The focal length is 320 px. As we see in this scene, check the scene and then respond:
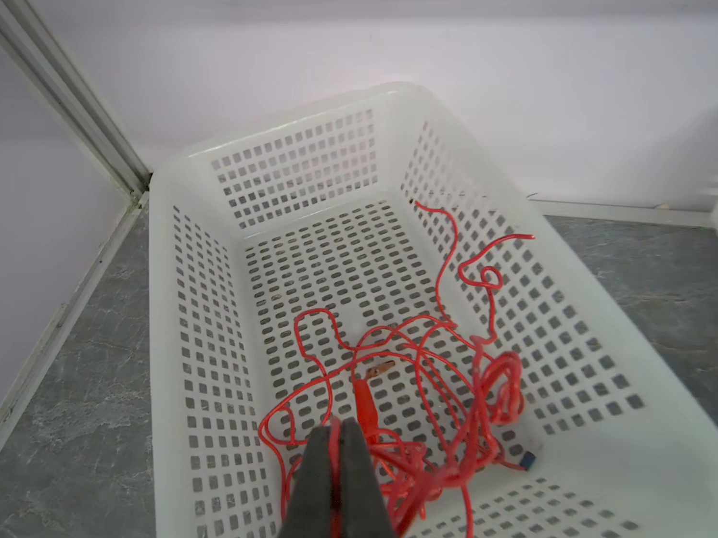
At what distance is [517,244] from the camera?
0.241m

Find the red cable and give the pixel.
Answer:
(434, 367)

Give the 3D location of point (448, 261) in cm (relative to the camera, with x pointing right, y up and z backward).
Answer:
(8.1, 0.7, -30.7)

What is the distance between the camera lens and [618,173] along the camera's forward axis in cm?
36.1

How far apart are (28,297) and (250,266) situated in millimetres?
254

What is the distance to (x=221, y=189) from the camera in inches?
12.22

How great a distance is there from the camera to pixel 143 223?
0.380m

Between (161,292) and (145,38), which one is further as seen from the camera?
(145,38)

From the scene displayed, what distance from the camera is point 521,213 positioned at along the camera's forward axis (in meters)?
0.235

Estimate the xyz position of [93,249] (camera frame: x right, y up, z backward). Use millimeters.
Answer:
(-353, 25, -398)

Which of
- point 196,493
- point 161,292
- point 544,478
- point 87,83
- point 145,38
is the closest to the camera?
point 196,493

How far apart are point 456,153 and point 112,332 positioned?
1.204 ft

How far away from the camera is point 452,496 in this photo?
23.8cm

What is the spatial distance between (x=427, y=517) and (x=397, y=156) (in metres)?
0.295

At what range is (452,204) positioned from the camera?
0.963 ft

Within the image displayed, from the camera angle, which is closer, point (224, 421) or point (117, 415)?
point (224, 421)

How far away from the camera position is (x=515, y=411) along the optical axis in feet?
0.827

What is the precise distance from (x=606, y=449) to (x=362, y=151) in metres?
0.290
